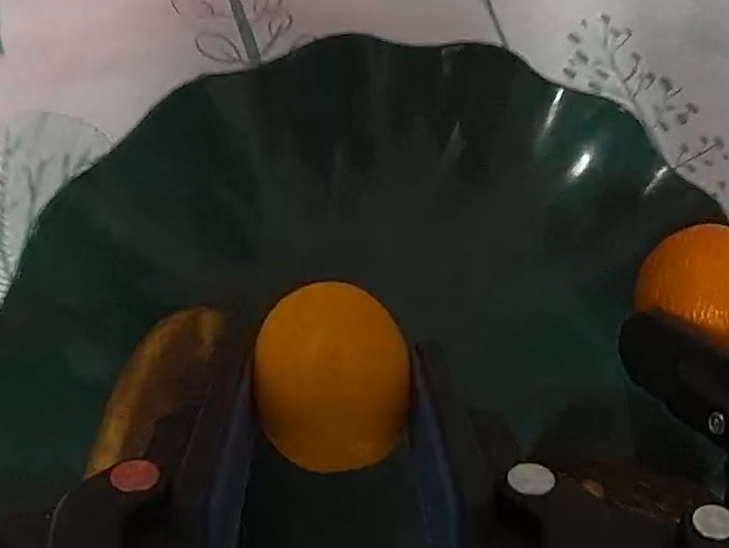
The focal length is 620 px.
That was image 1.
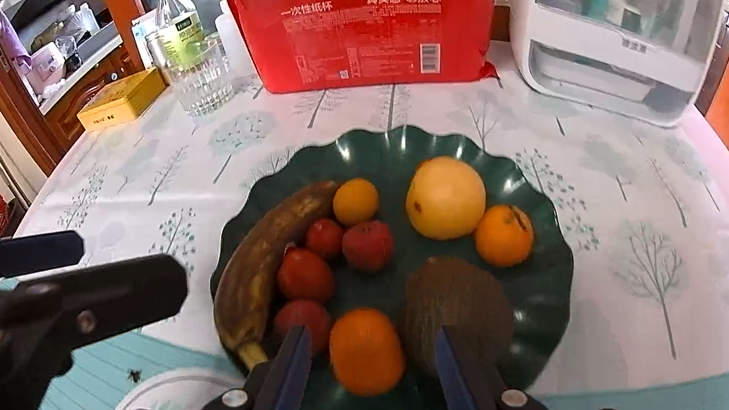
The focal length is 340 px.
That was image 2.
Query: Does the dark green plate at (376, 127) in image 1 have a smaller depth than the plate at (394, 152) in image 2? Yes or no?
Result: yes
